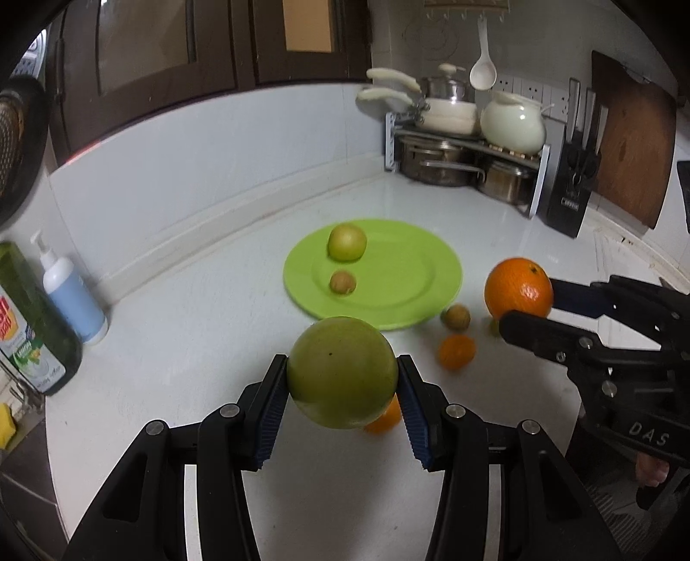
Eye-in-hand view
Measured point to point, the surface at 436,264 and the surface at 365,132 are 43.9 cm apart.
In this image, the depth of the surface at 484,217 is roughly 45.0 cm.
Looking at the surface at 355,73 and the surface at 240,196, the camera sits closer to the surface at 240,196.
The surface at 484,217 and the surface at 355,73 sit about 49.3 cm from each other.
